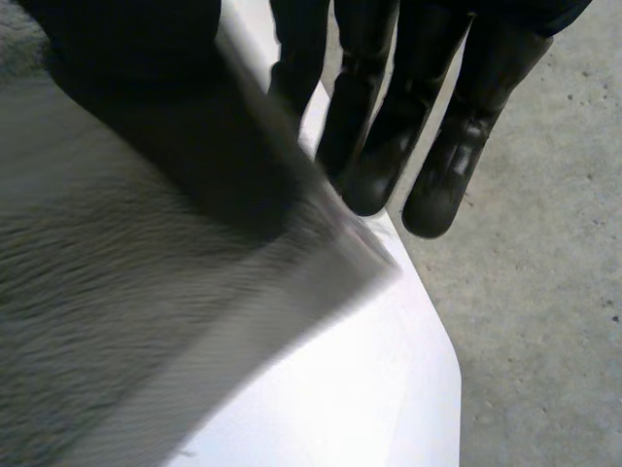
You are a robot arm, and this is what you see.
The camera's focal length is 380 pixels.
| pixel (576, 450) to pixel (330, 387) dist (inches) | 21.3 |
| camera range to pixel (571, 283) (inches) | 19.9 |
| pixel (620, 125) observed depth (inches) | 17.5 |
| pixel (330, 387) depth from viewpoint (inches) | 10.0 |
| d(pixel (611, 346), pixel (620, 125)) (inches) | 11.3 |
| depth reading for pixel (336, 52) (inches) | 21.2 |
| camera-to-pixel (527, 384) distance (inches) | 22.3 |
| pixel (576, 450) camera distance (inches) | 22.2 |
